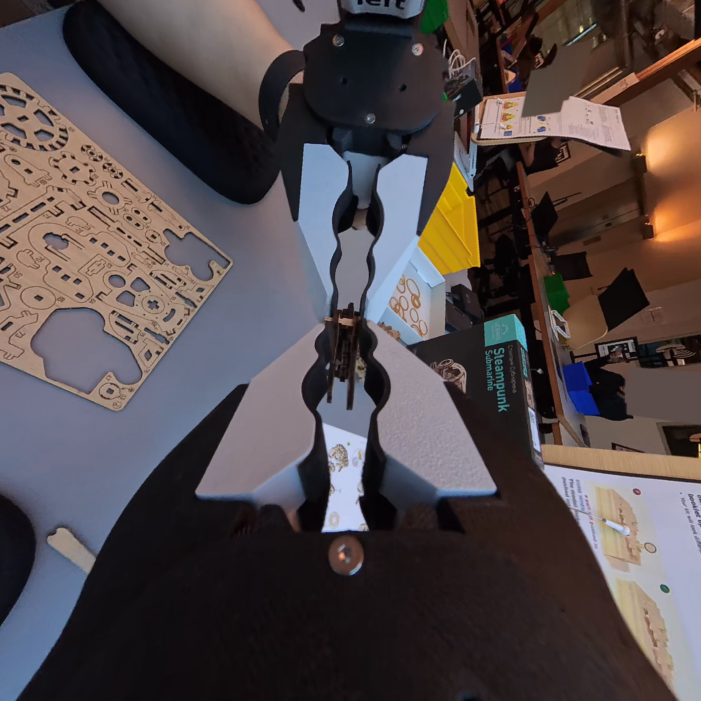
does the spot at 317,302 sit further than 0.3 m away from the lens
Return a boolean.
False

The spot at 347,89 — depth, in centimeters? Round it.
That's 15 cm.

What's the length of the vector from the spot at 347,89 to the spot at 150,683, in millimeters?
Around 210 mm.

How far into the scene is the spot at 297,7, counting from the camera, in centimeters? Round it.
Approximately 50 cm.

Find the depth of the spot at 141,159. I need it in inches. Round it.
Maybe 10 in.

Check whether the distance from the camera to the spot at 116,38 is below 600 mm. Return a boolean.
True

